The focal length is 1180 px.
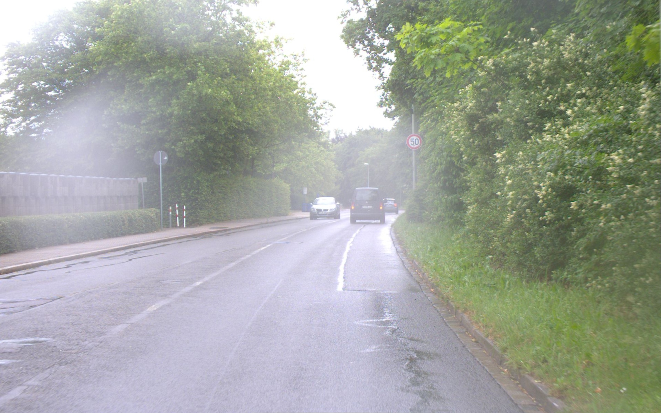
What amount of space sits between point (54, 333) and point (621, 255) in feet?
18.7

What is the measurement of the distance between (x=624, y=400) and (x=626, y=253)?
435 centimetres

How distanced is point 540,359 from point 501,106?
354 inches

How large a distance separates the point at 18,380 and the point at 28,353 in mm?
1387

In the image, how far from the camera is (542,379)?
886cm

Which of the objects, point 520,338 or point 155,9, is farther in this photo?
point 155,9

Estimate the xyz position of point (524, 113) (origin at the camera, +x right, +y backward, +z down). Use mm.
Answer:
(2609, -15672, -1180)

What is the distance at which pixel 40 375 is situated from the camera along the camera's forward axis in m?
9.36

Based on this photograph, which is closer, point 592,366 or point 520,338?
point 592,366

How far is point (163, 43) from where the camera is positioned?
2190 inches

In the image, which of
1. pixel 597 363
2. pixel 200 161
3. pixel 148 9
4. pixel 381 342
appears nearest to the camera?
pixel 597 363

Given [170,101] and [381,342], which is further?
[170,101]

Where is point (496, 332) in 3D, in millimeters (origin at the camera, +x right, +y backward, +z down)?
(1609, -11261, 1239)

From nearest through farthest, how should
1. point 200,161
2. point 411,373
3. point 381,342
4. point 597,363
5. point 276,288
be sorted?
point 597,363 < point 411,373 < point 381,342 < point 276,288 < point 200,161

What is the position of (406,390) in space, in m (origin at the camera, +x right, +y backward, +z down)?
(0.58, -8.84, 1.40)

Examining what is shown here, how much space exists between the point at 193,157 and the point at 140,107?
428 centimetres

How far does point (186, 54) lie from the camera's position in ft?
185

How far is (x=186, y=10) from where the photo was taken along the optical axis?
53.8 meters

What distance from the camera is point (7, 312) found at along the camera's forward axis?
14289 mm

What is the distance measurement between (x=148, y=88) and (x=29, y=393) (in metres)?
48.0

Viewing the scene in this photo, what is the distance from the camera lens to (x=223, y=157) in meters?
58.3

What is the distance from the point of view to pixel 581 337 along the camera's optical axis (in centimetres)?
937

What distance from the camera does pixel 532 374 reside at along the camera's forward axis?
9.08 meters
